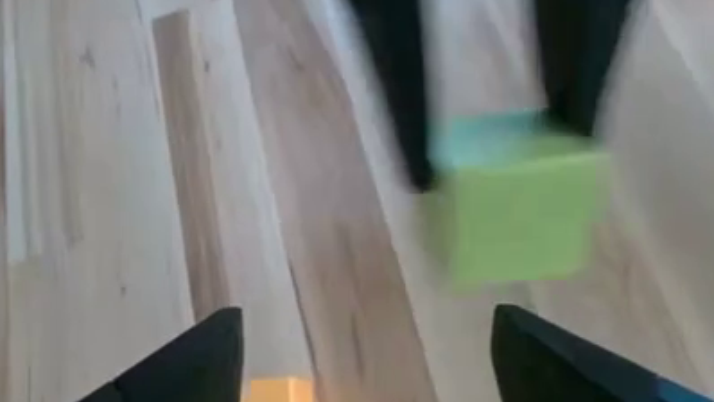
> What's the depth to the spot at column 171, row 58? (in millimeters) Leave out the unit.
290
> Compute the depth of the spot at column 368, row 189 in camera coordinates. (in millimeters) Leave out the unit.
247
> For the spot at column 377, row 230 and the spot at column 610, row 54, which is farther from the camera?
spot at column 377, row 230
